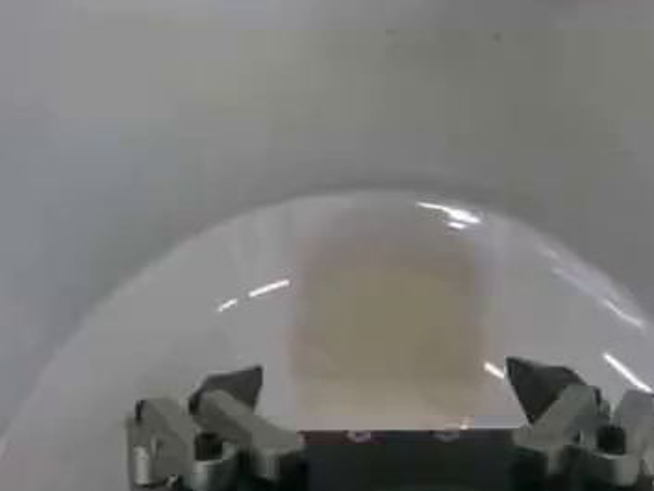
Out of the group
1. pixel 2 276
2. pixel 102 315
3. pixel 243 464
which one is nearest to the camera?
pixel 243 464

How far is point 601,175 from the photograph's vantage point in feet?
0.887

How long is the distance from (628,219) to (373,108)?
12.8 cm

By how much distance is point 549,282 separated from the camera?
246 mm

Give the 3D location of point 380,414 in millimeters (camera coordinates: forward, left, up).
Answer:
(259, -23, -72)

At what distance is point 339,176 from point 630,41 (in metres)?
0.152

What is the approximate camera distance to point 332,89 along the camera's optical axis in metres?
0.270

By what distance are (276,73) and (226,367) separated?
0.425ft

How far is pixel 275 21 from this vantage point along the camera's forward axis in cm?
27.1

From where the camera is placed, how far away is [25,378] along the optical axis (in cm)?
26.4

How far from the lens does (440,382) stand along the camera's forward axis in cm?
25.7

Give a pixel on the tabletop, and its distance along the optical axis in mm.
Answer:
(134,104), 268 mm

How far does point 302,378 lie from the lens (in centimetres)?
25.6

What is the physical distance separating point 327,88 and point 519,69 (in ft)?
0.293

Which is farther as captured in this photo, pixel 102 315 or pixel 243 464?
pixel 102 315

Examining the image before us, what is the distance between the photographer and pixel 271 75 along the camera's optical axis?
0.270 meters

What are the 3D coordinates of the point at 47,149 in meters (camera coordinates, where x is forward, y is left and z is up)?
(0.267, 0.121, 0.042)

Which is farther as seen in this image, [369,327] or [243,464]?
[369,327]
